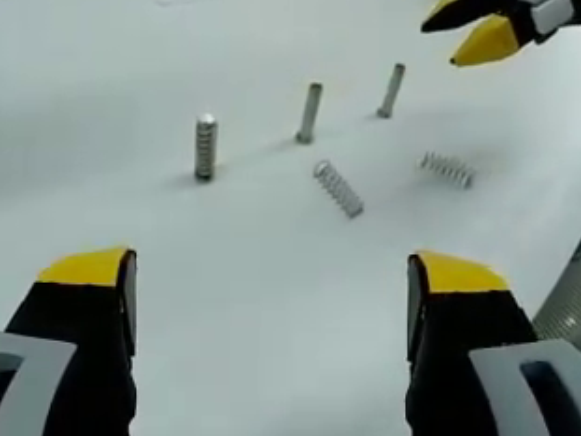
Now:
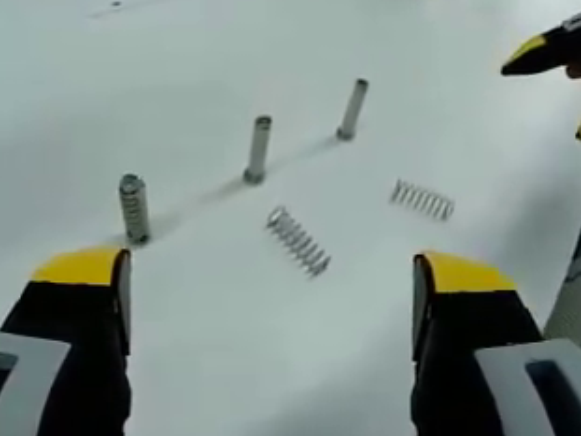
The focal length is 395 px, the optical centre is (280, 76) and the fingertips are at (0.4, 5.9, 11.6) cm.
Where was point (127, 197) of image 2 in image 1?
[203, 134]
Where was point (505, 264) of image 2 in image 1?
[509, 249]
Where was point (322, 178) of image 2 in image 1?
[363, 145]
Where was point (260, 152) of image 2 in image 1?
[311, 117]
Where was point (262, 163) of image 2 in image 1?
[311, 128]
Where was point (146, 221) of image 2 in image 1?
[213, 162]
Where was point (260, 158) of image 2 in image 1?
[310, 122]
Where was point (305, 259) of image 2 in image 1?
[344, 204]
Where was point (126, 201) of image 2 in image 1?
[200, 138]
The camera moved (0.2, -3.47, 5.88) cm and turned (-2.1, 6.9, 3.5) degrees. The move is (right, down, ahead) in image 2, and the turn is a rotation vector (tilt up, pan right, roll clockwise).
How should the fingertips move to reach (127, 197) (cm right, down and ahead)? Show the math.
Match in image 1: (203, 134)
Lens distortion: too large to triangulate
Depth ≈ 20.4 cm
Right of the camera ≈ -8.6 cm
Down from the camera ≈ 6.8 cm
Offset = (right, down, depth) − fingertips = (-8.6, 6.8, 20.4) − (0.4, 5.9, 11.6) = (-9.0, 0.9, 8.8) cm
Between the fingers? no
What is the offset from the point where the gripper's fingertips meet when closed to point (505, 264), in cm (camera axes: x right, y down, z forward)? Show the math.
Match in image 1: (509, 249)
Lens distortion: too large to triangulate
Depth ≈ 24.7 cm
Right of the camera ≈ 17.6 cm
Down from the camera ≈ 14.7 cm
Offset = (right, down, depth) − fingertips = (17.6, 14.7, 24.7) − (0.4, 5.9, 11.6) = (17.2, 8.8, 13.1) cm
Between the fingers? no
